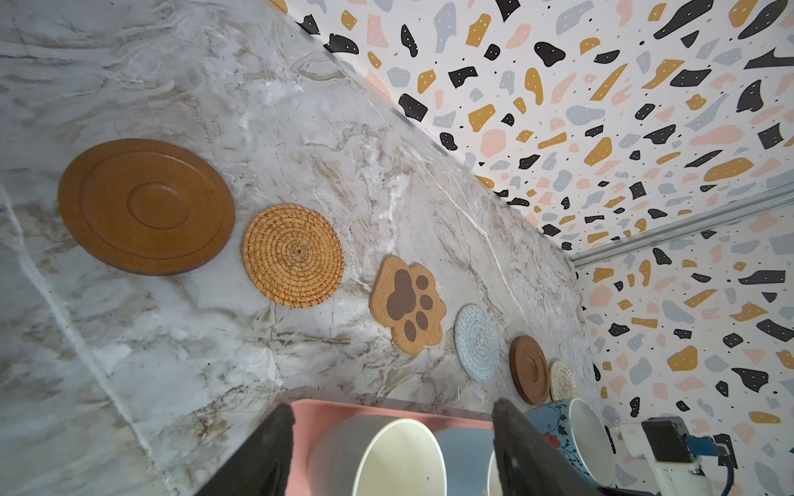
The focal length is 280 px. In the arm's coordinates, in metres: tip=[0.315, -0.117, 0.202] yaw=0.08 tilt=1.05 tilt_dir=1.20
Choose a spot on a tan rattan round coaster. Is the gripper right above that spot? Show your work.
Tan rattan round coaster: at (293, 259)
Spot straight below the gripper: (248, 410)
Offset right in the image ≈ 0.016 m
Offset up in the image ≈ 0.130 m
Image right, in the arm's axes = (cos(yaw), sin(yaw)) = (cos(0.08), sin(0.08)) = (0.997, 0.080)
Image up, in the arm's axes = (-sin(yaw), cos(yaw)) = (-0.080, 0.997)
Move = offset right · image right + offset up · image up = 0.016 · (0.997, 0.080) + 0.130 · (-0.080, 0.997) = (0.006, 0.131) m
Target = tip + move = (0.315, -0.117) + (0.006, 0.131) = (0.321, 0.014) m
Distance to move = √(0.006² + 0.131²) = 0.131 m
Lined up (within 0.02 m)? 0.131 ≥ 0.02, so no
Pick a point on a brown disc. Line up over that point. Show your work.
Brown disc: at (144, 200)
Spot straight below the gripper: (248, 410)
Offset right in the image ≈ -0.108 m
Offset up in the image ≈ 0.144 m
Image right, in the arm's axes = (cos(yaw), sin(yaw)) = (cos(0.08), sin(0.08)) = (0.997, 0.080)
Image up, in the arm's axes = (-sin(yaw), cos(yaw)) = (-0.080, 0.997)
Move = offset right · image right + offset up · image up = -0.108 · (0.997, 0.080) + 0.144 · (-0.080, 0.997) = (-0.119, 0.135) m
Target = tip + move = (0.315, -0.117) + (-0.119, 0.135) = (0.196, 0.018) m
Distance to move = √((-0.119)² + 0.135²) = 0.180 m
Lined up already (within 0.02 m)? 0.180 ≥ 0.02, so no
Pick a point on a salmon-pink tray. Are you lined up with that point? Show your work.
Salmon-pink tray: at (318, 416)
Spot straight below the gripper: (248, 410)
Offset right in the image ≈ 0.060 m
Offset up in the image ≈ -0.006 m
Image right, in the arm's axes = (cos(yaw), sin(yaw)) = (cos(0.08), sin(0.08)) = (0.997, 0.080)
Image up, in the arm's axes = (-sin(yaw), cos(yaw)) = (-0.080, 0.997)
Move = offset right · image right + offset up · image up = 0.060 · (0.997, 0.080) + (-0.006) · (-0.080, 0.997) = (0.060, -0.001) m
Target = tip + move = (0.315, -0.117) + (0.060, -0.001) = (0.375, -0.118) m
Distance to move = √(0.060² + (-0.001)²) = 0.060 m
Lined up (within 0.02 m)? 0.060 ≥ 0.02, so no
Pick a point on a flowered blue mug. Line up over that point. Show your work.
Flowered blue mug: at (566, 420)
Spot straight below the gripper: (248, 410)
Offset right in the image ≈ 0.302 m
Offset up in the image ≈ -0.016 m
Image right, in the arm's axes = (cos(yaw), sin(yaw)) = (cos(0.08), sin(0.08)) = (0.997, 0.080)
Image up, in the arm's axes = (-sin(yaw), cos(yaw)) = (-0.080, 0.997)
Move = offset right · image right + offset up · image up = 0.302 · (0.997, 0.080) + (-0.016) · (-0.080, 0.997) = (0.302, 0.008) m
Target = tip + move = (0.315, -0.117) + (0.302, 0.008) = (0.617, -0.109) m
Distance to move = √(0.302² + 0.008²) = 0.302 m
Lined up already (within 0.02 m)? 0.302 ≥ 0.02, so no
